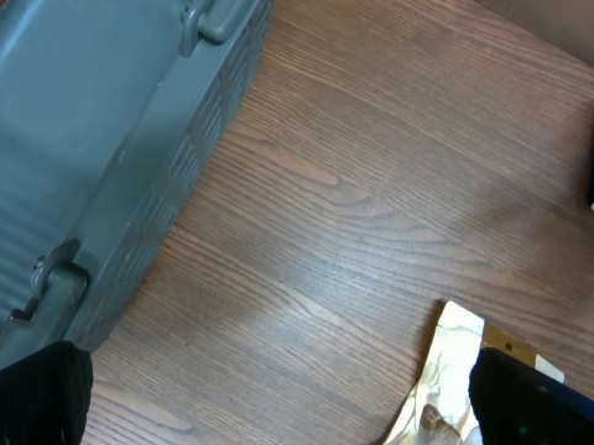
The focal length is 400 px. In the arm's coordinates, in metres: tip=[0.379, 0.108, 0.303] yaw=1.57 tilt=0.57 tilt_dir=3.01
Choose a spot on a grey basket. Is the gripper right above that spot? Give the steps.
Grey basket: at (60, 100)
Spot straight below the gripper: (251, 290)
Error right in the picture ≈ -0.194 m
Error up in the picture ≈ 0.187 m
Picture right, in the arm's axes = (cos(yaw), sin(yaw)) = (cos(1.57), sin(1.57)) = (0.001, 1.000)
Picture up, in the arm's axes = (-sin(yaw), cos(yaw)) = (-1.000, 0.001)
Move = error right · picture right + error up · picture up = -0.194 · (0.001, 1.000) + 0.187 · (-1.000, 0.001) = (-0.187, -0.194) m
Goal = tip + move = (0.379, 0.108) + (-0.187, -0.194) = (0.192, -0.086) m
Distance to move = √((-0.187)² + (-0.194)²) = 0.269 m
Lined up (within 0.02 m)? 0.269 ≥ 0.02, so no
